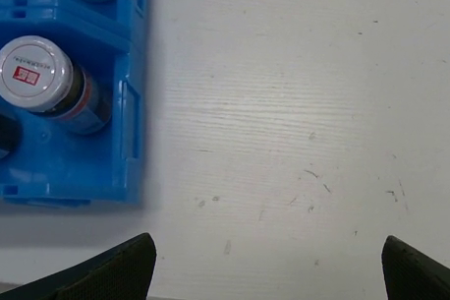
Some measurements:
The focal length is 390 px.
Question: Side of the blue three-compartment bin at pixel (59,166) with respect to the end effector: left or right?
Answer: It's left for the blue three-compartment bin.

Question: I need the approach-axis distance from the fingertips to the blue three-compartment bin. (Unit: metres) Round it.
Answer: 0.20 metres ahead.

